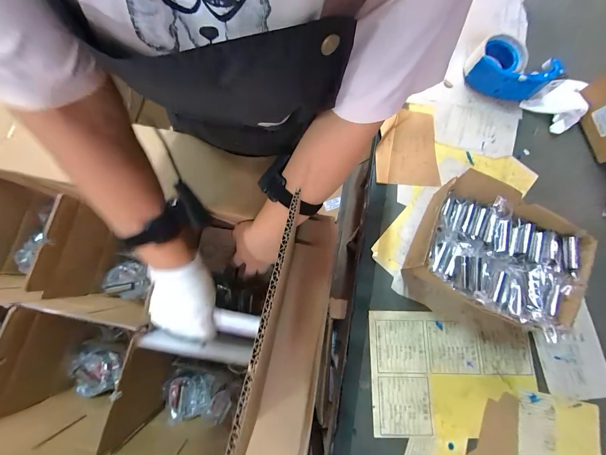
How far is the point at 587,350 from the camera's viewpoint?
412 millimetres

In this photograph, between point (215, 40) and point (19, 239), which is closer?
point (215, 40)

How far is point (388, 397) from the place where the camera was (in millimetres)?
400

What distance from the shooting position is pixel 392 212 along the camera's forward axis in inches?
18.40

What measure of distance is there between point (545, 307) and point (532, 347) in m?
0.12

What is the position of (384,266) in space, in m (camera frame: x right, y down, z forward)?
(0.138, 0.066, 0.444)

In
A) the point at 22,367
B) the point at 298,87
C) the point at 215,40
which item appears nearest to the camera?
the point at 215,40

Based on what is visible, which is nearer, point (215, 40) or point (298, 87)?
point (215, 40)

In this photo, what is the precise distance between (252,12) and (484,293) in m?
0.42

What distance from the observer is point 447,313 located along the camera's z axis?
16.74 inches

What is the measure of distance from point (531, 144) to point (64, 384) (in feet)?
3.23

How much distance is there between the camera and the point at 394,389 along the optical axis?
1.320 feet

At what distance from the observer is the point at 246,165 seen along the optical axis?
1.700 ft

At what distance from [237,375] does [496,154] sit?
64.7cm

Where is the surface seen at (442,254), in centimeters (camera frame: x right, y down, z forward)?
(21.6, 4.2, 40.4)

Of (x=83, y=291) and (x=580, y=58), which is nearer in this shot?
(x=83, y=291)

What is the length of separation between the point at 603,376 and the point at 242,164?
69.5 centimetres

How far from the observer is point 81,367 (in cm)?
47.4

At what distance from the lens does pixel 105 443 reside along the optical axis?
1.089 feet

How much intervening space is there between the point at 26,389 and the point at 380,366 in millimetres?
556

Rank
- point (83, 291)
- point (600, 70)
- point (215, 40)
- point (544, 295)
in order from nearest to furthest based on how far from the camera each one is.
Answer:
point (215, 40)
point (544, 295)
point (83, 291)
point (600, 70)

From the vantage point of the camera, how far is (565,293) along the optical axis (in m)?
0.35

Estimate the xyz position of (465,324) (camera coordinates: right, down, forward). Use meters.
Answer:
(0.265, 0.157, 0.424)
